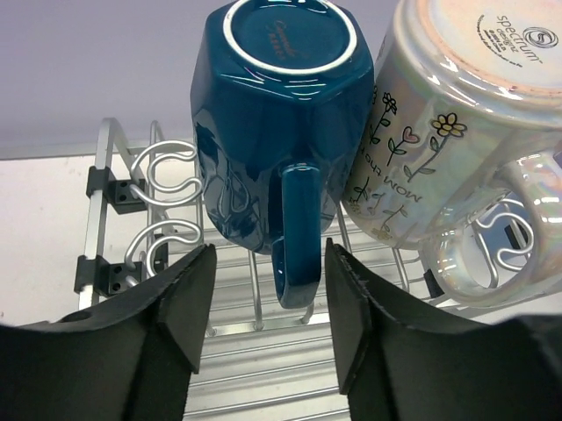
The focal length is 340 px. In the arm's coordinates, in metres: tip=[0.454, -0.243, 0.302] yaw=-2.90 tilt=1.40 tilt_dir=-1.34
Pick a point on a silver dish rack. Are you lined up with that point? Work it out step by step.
Silver dish rack: at (268, 366)
Where the gripper would land if it went straight down: (264, 303)
Gap right in the picture ≈ 0.013 m
Gap up in the picture ≈ 0.001 m
Picture right, in the arm's axes = (cos(yaw), sin(yaw)) = (cos(-2.90), sin(-2.90)) = (-0.971, -0.239)
Picture up, in the arm's axes = (-sin(yaw), cos(yaw)) = (0.239, -0.971)
Move = gap right × picture right + gap up × picture up = 0.013 × (-0.971, -0.239) + 0.001 × (0.239, -0.971) = (-0.012, -0.004) m
Target = tip + move = (0.454, -0.243) + (-0.012, -0.004) = (0.442, -0.247) m
Distance to move = √((-0.012)² + (-0.004)²) = 0.013 m
Lined up (within 0.02 m)? 0.013 < 0.02, so yes
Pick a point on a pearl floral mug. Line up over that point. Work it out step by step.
Pearl floral mug: at (463, 132)
Where the gripper would land if it went straight down: (264, 303)
Gap right in the picture ≈ 0.065 m
Gap up in the picture ≈ 0.028 m
Picture right, in the arm's axes = (cos(yaw), sin(yaw)) = (cos(-2.90), sin(-2.90)) = (-0.971, -0.239)
Picture up, in the arm's axes = (-sin(yaw), cos(yaw)) = (0.239, -0.971)
Move = gap right × picture right + gap up × picture up = 0.065 × (-0.971, -0.239) + 0.028 × (0.239, -0.971) = (-0.056, -0.043) m
Target = tip + move = (0.454, -0.243) + (-0.056, -0.043) = (0.398, -0.286) m
Distance to move = √((-0.056)² + (-0.043)²) = 0.071 m
Lined up already (within 0.02 m)? 0.071 ≥ 0.02, so no
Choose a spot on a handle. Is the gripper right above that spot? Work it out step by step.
Handle: at (297, 250)
Where the gripper would land if it went straight down: (264, 303)
Gap right in the picture ≈ 0.011 m
Gap up in the picture ≈ -0.001 m
Picture right, in the arm's axes = (cos(yaw), sin(yaw)) = (cos(-2.90), sin(-2.90)) = (-0.971, -0.239)
Picture up, in the arm's axes = (-sin(yaw), cos(yaw)) = (0.239, -0.971)
Move = gap right × picture right + gap up × picture up = 0.011 × (-0.971, -0.239) + (-0.001) × (0.239, -0.971) = (-0.011, -0.002) m
Target = tip + move = (0.454, -0.243) + (-0.011, -0.002) = (0.443, -0.245) m
Distance to move = √((-0.011)² + (-0.002)²) = 0.011 m
Lined up (within 0.02 m)? 0.011 < 0.02, so yes
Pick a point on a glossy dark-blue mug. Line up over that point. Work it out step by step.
Glossy dark-blue mug: at (284, 79)
Where the gripper would land if it went straight down: (264, 303)
Gap right in the picture ≈ 0.001 m
Gap up in the picture ≈ 0.034 m
Picture right, in the arm's axes = (cos(yaw), sin(yaw)) = (cos(-2.90), sin(-2.90)) = (-0.971, -0.239)
Picture up, in the arm's axes = (-sin(yaw), cos(yaw)) = (0.239, -0.971)
Move = gap right × picture right + gap up × picture up = 0.001 × (-0.971, -0.239) + 0.034 × (0.239, -0.971) = (0.007, -0.033) m
Target = tip + move = (0.454, -0.243) + (0.007, -0.033) = (0.461, -0.276) m
Distance to move = √(0.007² + (-0.033)²) = 0.034 m
Lined up already (within 0.02 m)? 0.034 ≥ 0.02, so no
